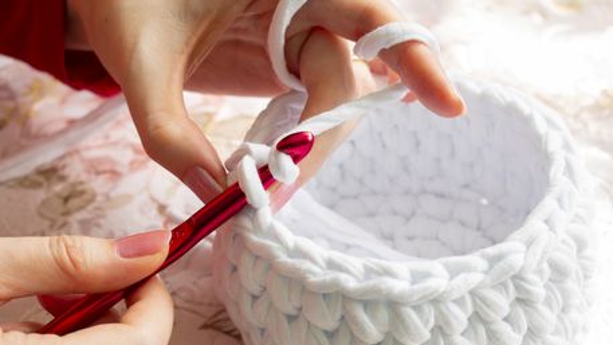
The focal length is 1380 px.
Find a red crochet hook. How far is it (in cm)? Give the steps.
Pixel: (180, 239)
Endpoints: (51, 333), (311, 137)
Size in pixels = √((311 − 51)² + (333 − 137)²) = 326 px
Physical size ≈ 9.2 cm
Distance = focal length × physical size ÷ size in pixels = 1380 × 9.2 ÷ 326 = 38.9 cm
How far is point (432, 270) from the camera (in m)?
0.38
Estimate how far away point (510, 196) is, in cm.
48.6
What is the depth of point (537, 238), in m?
0.39
